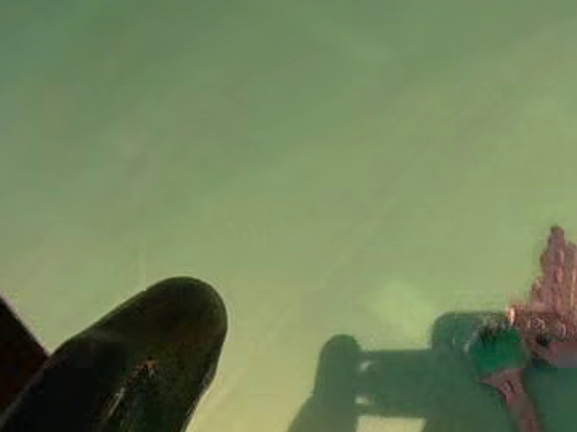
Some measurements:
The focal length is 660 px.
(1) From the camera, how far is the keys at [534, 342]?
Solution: 19.1 cm.
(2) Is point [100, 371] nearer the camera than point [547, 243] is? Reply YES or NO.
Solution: YES.
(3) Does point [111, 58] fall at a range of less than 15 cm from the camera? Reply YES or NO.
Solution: NO.
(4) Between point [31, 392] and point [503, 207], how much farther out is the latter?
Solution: 15.0 cm.
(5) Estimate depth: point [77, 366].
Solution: 7.4 cm.
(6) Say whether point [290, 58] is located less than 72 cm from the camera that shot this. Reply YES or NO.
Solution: YES.
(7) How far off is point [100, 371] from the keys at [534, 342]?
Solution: 15.4 cm.
